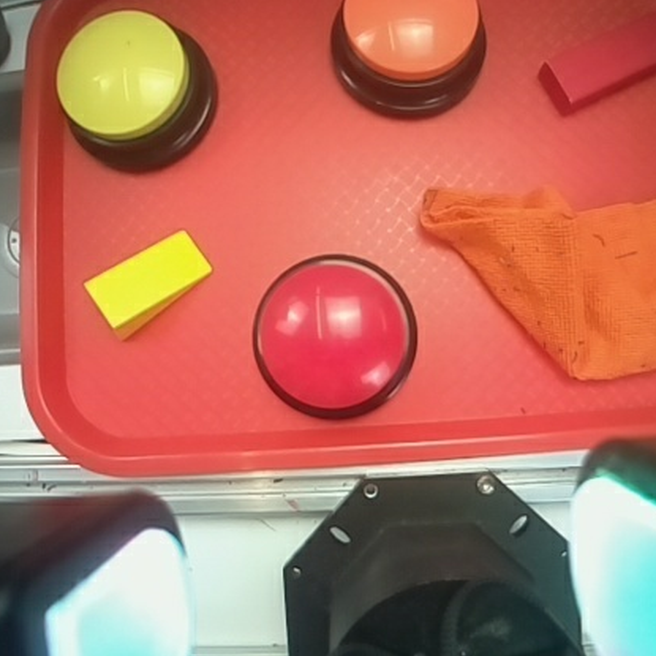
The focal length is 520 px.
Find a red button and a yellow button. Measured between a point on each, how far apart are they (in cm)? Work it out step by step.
Red button: pixel (335, 334), depth ≈ 26.3 cm
Yellow button: pixel (122, 75), depth ≈ 26.6 cm
Gap in the image plane ≈ 17.9 cm
Depth gap = 26.6 - 26.3 = 0.3 cm
Straight-line distance = √(gap in the image plane² + depth gap²) = √(17.9² + 0.3²) = 17.9 cm
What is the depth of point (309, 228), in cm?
29.9
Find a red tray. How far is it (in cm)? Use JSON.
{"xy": [383, 426], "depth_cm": 29.4}
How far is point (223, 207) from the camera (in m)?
0.30
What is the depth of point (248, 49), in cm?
30.4
